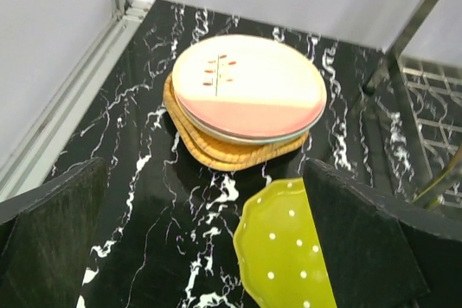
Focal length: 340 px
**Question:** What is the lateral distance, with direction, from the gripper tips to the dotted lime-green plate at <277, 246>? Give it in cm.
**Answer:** Right 8.0 centimeters.

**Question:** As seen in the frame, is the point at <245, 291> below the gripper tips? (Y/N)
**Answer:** Y.

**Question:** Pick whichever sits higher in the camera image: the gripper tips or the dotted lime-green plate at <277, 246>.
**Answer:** The gripper tips.

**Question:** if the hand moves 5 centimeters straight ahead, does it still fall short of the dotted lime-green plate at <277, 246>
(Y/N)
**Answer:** Y.

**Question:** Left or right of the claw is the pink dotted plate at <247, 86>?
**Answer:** Right.

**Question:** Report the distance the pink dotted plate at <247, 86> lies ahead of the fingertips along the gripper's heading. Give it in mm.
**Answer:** 259 millimeters.

